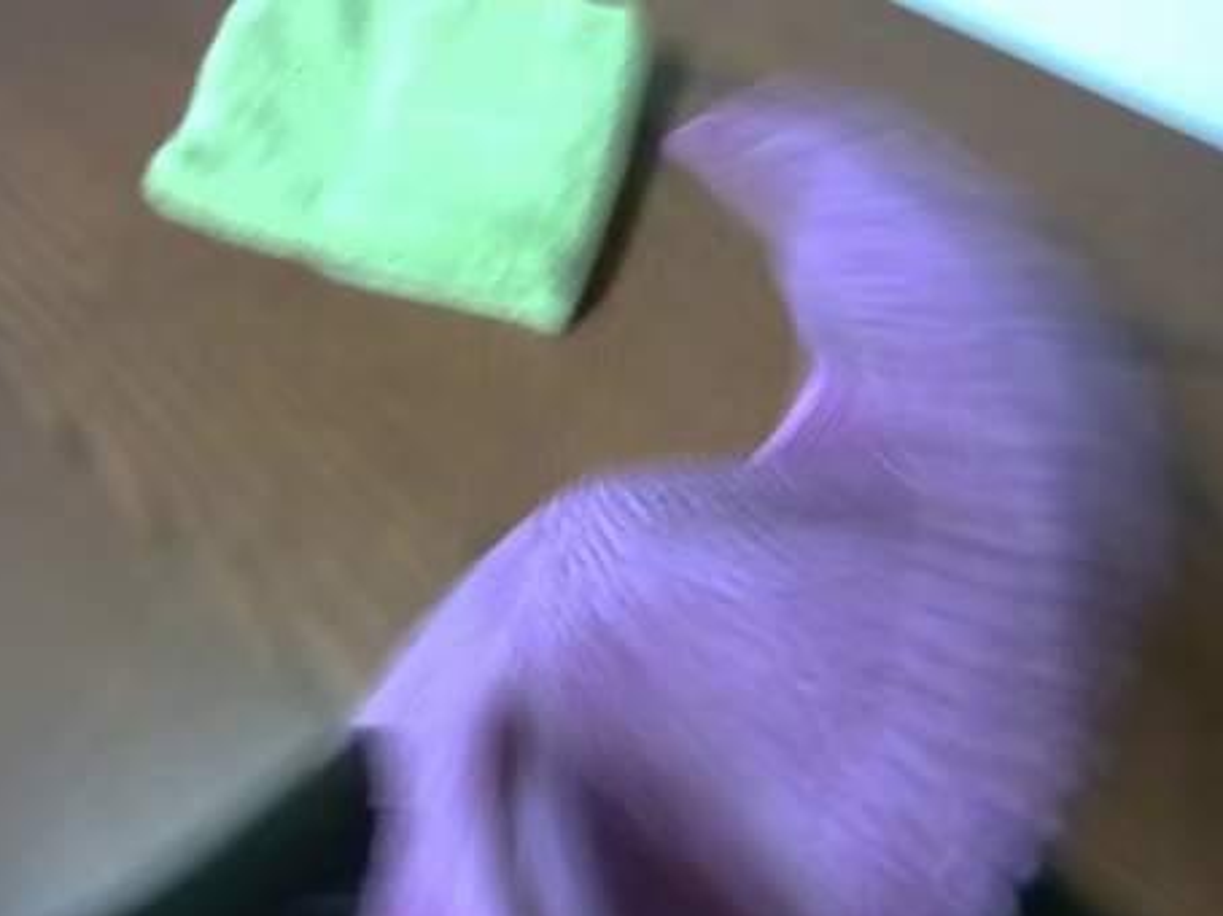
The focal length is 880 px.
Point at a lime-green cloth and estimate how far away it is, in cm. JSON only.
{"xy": [400, 144], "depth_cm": 30.8}
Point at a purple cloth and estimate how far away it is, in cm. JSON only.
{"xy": [639, 656], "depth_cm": 23.9}
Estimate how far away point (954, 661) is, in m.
0.237
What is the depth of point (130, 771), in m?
0.279
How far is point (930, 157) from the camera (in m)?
0.320
